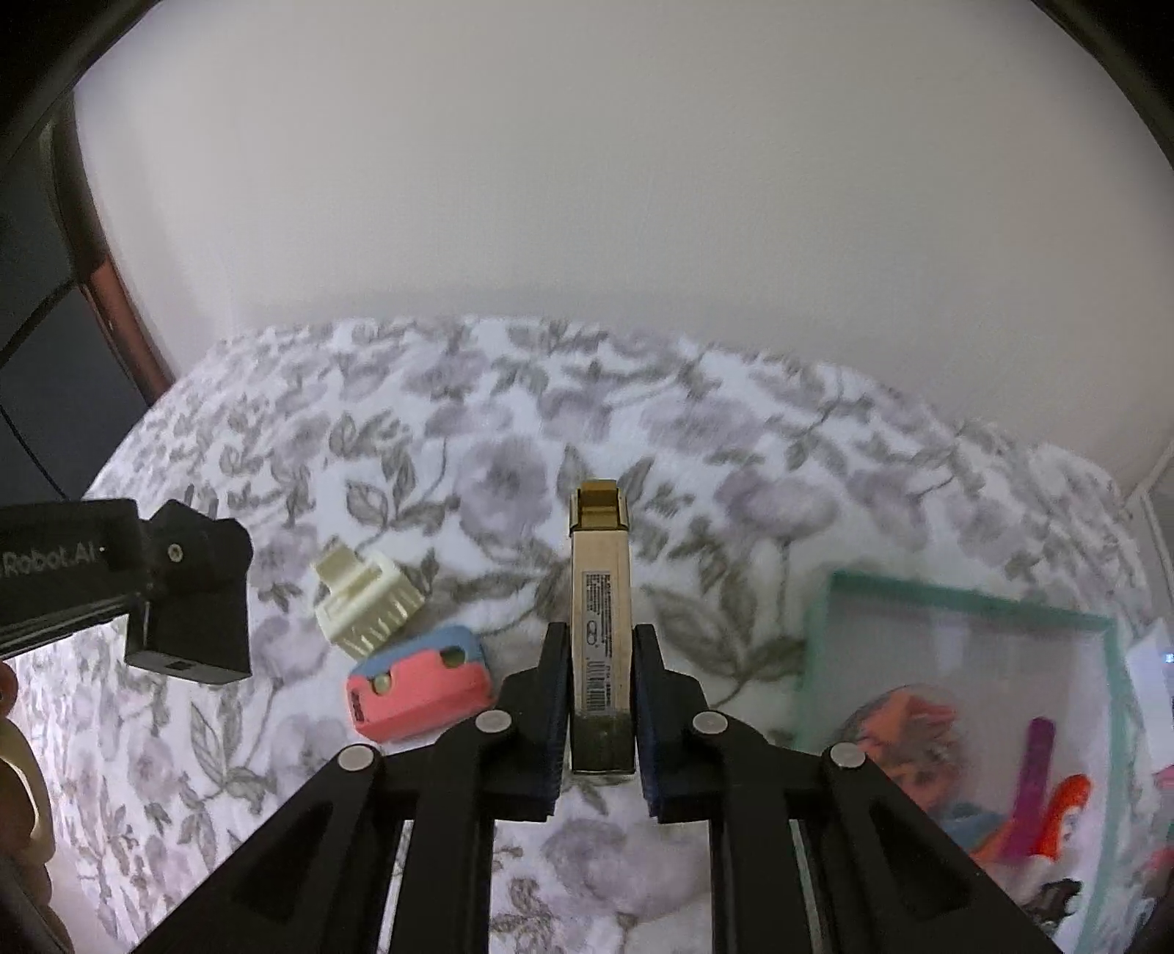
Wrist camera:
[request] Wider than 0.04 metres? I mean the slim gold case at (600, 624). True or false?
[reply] False.
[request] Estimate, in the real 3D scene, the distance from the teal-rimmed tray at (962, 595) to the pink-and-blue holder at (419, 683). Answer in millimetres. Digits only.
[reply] 255
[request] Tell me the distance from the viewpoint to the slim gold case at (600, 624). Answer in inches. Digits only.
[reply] 4.2
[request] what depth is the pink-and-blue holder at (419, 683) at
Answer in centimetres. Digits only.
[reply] 17.4
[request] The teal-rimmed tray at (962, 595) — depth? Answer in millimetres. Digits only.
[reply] 163
